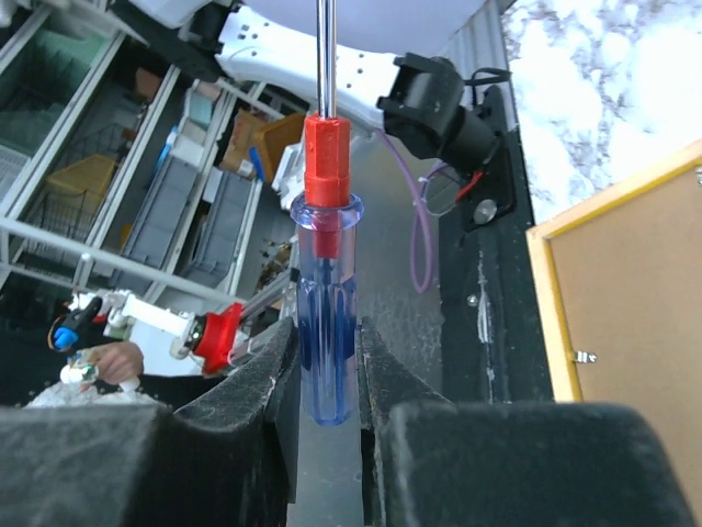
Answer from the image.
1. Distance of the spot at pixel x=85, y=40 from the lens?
about 229.3 cm
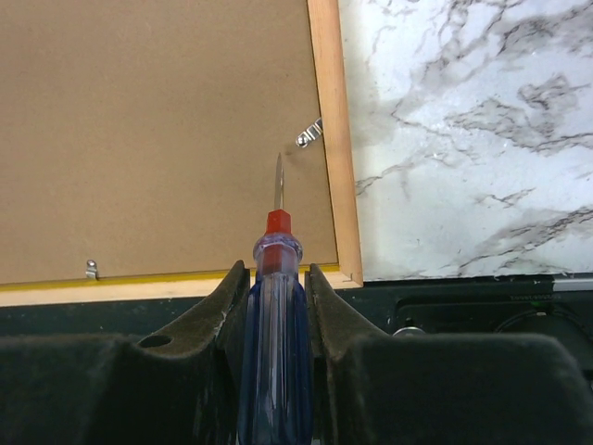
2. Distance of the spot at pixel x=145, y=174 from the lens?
about 24.2 cm
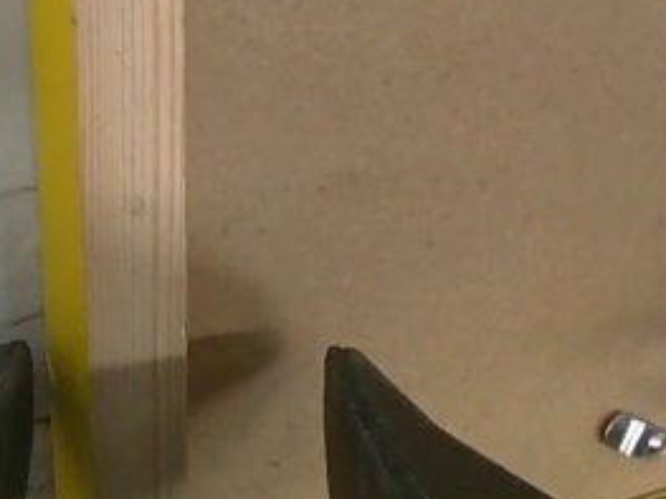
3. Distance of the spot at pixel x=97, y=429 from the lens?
about 13.6 cm
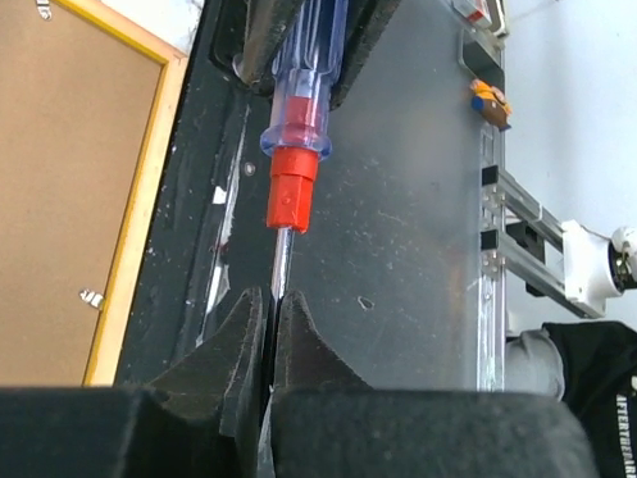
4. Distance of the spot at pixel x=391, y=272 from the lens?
about 59.4 cm
